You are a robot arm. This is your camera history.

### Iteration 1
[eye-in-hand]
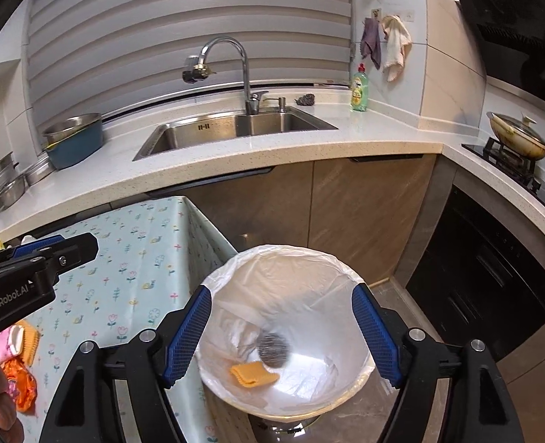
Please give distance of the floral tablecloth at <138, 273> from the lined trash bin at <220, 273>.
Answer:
Just about 130 millimeters.
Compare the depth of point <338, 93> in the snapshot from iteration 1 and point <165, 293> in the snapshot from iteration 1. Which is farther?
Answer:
My answer is point <338, 93> in the snapshot from iteration 1.

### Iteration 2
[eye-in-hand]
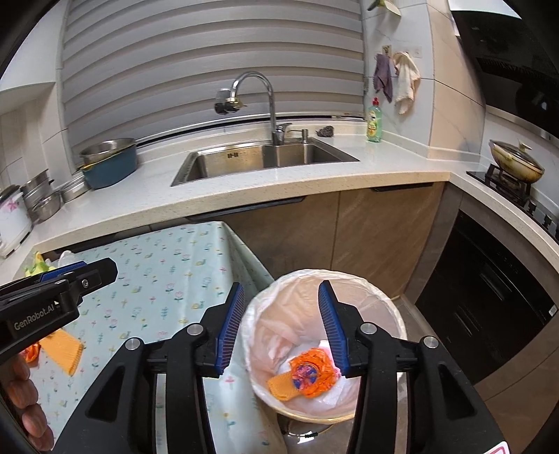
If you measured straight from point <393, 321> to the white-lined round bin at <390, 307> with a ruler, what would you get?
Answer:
They're about 22 millimeters apart.
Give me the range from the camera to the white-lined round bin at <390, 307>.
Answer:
295 millimeters from the camera.

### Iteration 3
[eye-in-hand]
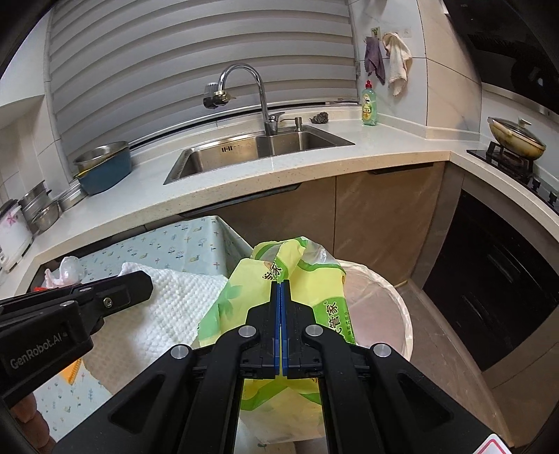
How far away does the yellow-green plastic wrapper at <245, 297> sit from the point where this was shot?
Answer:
Roughly 139 millimeters from the viewpoint.
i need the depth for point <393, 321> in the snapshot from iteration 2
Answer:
It's 286 millimeters away.
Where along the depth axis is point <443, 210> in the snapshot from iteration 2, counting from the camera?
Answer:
707 millimeters or so.

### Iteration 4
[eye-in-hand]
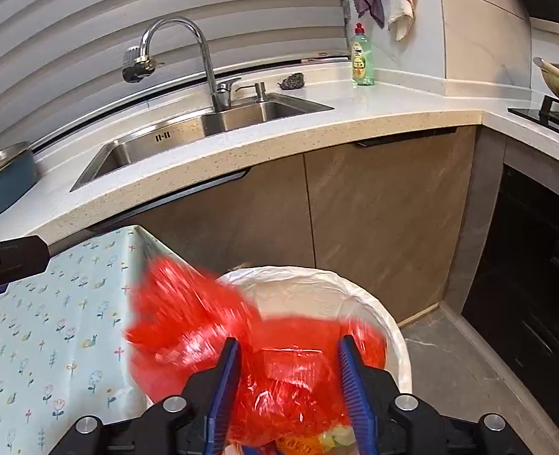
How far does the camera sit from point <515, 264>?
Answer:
About 661 millimeters from the camera.
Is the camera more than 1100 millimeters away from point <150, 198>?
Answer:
no
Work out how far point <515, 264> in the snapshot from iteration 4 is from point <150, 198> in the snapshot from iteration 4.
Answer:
The distance is about 898 millimeters.
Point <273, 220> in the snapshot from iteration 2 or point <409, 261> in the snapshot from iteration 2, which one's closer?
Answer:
Closer: point <273, 220> in the snapshot from iteration 2
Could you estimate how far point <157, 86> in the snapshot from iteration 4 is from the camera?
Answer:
I'd say 905 millimeters.
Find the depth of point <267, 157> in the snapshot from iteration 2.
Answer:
It's about 926 millimeters away.
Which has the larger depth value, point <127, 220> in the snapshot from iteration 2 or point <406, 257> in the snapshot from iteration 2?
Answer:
Farther: point <406, 257> in the snapshot from iteration 2
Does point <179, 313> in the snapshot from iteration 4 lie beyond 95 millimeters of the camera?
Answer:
yes
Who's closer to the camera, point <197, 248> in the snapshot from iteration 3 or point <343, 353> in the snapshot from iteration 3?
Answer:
Going with point <343, 353> in the snapshot from iteration 3.
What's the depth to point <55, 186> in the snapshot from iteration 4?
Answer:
I'd say 587 millimeters.
